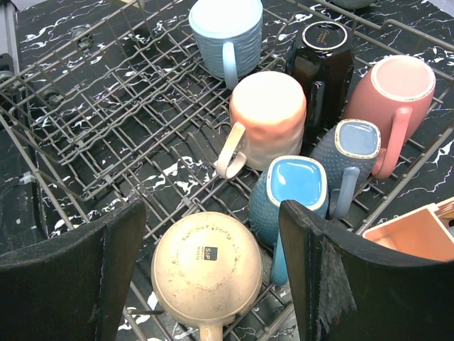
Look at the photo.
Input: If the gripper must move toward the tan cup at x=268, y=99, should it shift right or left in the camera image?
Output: right
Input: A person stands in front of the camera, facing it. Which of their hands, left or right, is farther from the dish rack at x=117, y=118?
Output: left
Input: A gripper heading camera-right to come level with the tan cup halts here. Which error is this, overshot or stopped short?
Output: stopped short
